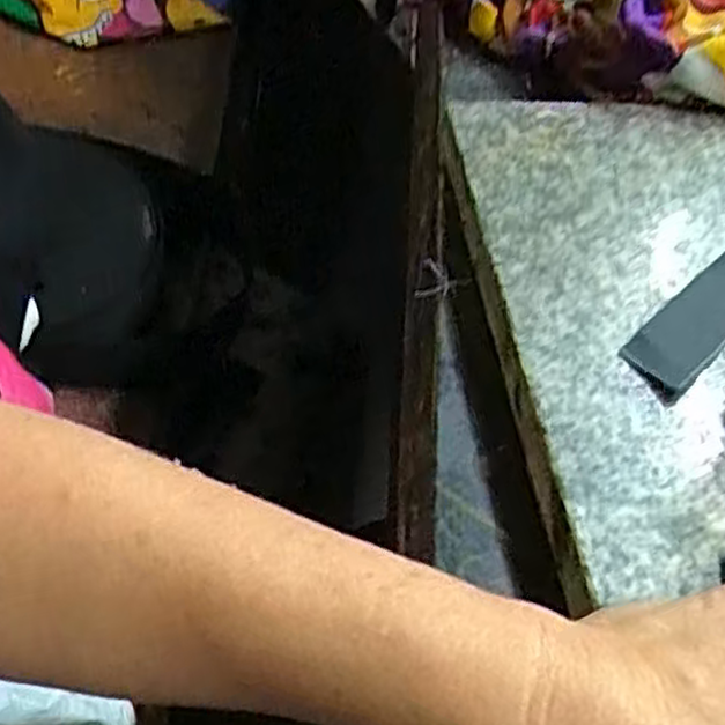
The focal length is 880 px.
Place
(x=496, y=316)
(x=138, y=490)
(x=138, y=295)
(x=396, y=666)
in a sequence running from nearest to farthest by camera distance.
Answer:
(x=396, y=666), (x=138, y=490), (x=496, y=316), (x=138, y=295)

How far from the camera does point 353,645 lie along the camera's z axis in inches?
8.58

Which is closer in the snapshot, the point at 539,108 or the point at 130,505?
the point at 130,505

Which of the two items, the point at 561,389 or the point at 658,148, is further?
the point at 658,148

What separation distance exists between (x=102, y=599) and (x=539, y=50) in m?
0.356

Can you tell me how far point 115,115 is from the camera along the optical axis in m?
0.795

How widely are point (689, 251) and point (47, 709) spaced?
1.057 ft

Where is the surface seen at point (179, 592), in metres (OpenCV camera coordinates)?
(-0.048, 0.061, 0.225)

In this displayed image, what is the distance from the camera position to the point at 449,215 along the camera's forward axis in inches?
15.77

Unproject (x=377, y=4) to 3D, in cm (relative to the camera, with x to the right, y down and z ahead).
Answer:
(1.5, -46.0, 119.9)

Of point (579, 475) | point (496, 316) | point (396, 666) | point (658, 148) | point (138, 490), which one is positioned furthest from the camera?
point (658, 148)

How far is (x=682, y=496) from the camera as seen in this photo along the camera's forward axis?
303mm

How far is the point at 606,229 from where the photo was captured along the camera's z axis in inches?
14.98

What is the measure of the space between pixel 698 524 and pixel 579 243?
128 millimetres

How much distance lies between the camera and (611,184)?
0.400 m

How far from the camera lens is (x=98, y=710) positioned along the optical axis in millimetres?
361

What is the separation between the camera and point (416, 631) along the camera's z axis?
0.717 ft

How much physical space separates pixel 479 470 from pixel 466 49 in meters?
0.252

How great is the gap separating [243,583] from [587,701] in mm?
89

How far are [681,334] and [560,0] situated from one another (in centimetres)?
20.4

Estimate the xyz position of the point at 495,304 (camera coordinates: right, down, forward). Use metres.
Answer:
(0.051, -0.021, 0.355)

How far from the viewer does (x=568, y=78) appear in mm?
461

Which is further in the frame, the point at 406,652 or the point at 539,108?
the point at 539,108
